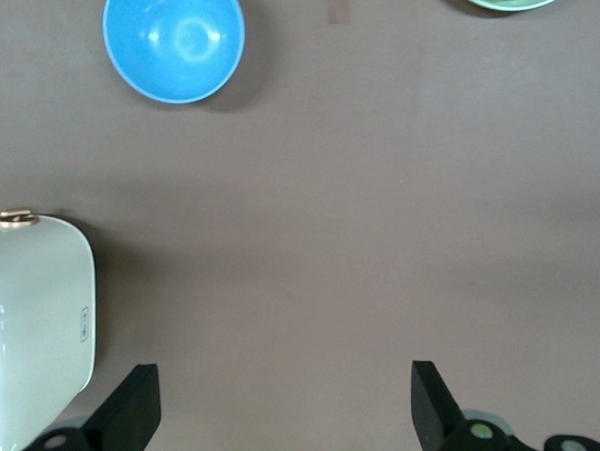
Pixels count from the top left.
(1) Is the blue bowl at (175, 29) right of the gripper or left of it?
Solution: left
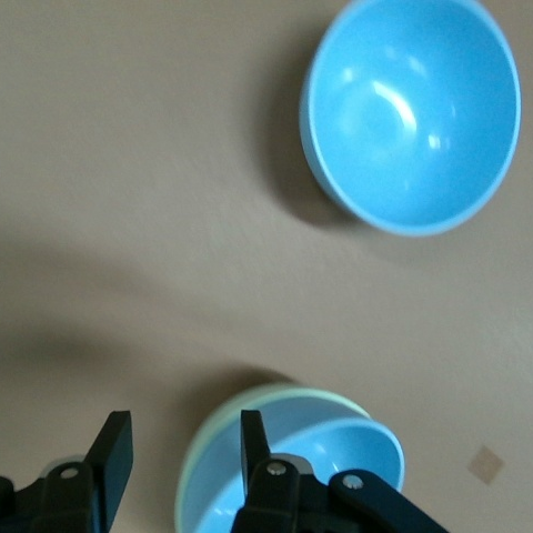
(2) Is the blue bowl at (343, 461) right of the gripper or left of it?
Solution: right
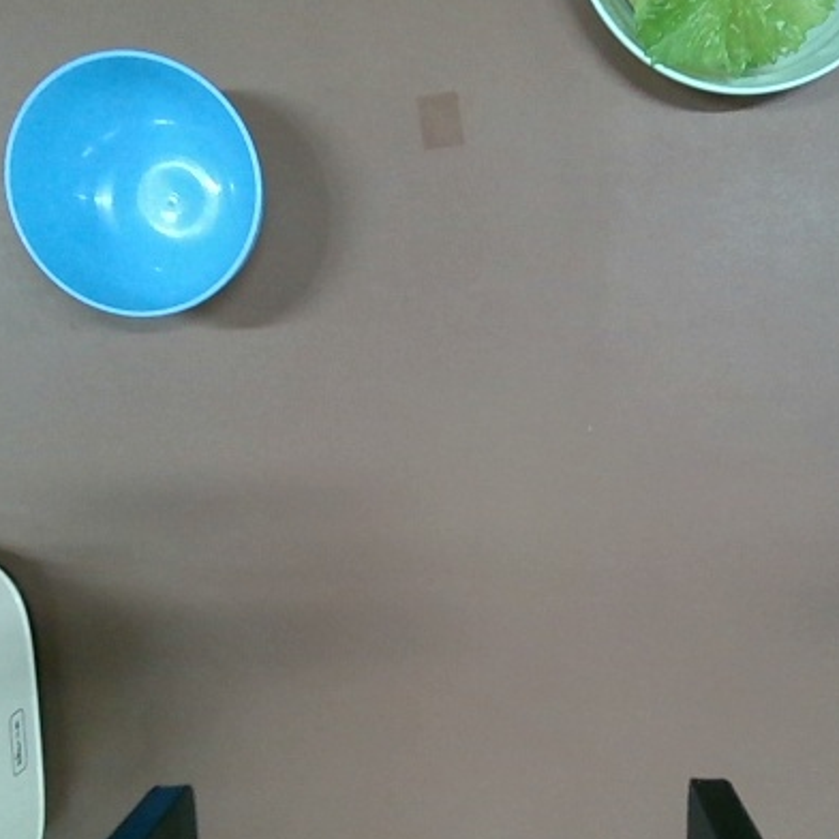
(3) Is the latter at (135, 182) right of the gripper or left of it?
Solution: left
